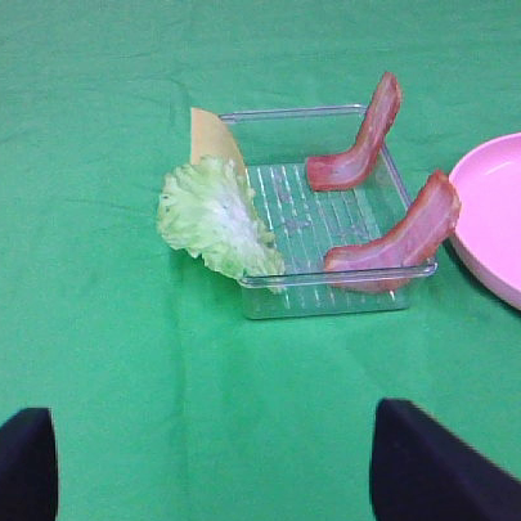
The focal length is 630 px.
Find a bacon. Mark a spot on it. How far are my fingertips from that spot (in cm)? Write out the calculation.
Where the fingertips would meet: pixel (209, 447), depth ≈ 12.1 cm
Bacon: pixel (331, 173), depth ≈ 54.7 cm
Forward = object depth - fingertip depth = 54.7 - 12.1 = 42.6 cm
Right of the fingertips ≈ 10.5 cm
Down from the fingertips ≈ -12.4 cm
Distance = sqrt(forward^2 + right^2 + down^2) = sqrt(42.6^2 + 10.5^2 + (-12.4)^2) = 45.6 cm
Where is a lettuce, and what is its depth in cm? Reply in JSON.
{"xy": [207, 218], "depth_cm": 43.6}
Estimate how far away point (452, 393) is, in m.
0.411
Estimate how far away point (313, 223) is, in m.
0.516
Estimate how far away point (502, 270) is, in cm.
47.3
